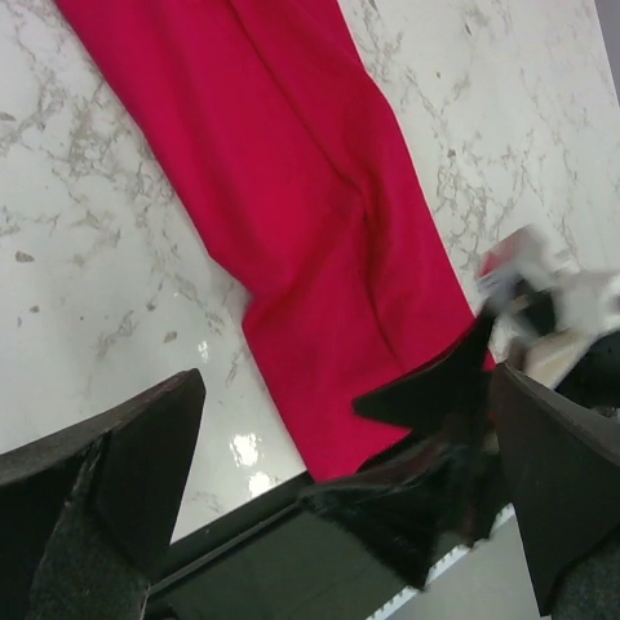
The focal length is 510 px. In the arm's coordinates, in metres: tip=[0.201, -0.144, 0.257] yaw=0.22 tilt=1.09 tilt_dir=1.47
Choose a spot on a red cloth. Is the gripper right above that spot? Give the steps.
Red cloth: pixel (255, 102)
Spot straight below the gripper: (168, 373)
Offset right in the picture ≈ 0.055 m
Offset up in the picture ≈ 0.213 m
Picture right, in the arm's axes = (cos(yaw), sin(yaw)) = (cos(0.22), sin(0.22)) = (0.976, 0.218)
Picture up, in the arm's axes = (-sin(yaw), cos(yaw)) = (-0.218, 0.976)
Move = offset right · picture right + offset up · picture up = 0.055 · (0.976, 0.218) + 0.213 · (-0.218, 0.976) = (0.007, 0.220) m
New position = tip + move = (0.201, -0.144) + (0.007, 0.220) = (0.208, 0.076) m
Distance to move = √(0.007² + 0.220²) = 0.220 m
Lined up (within 0.02 m)? 0.220 ≥ 0.02, so no
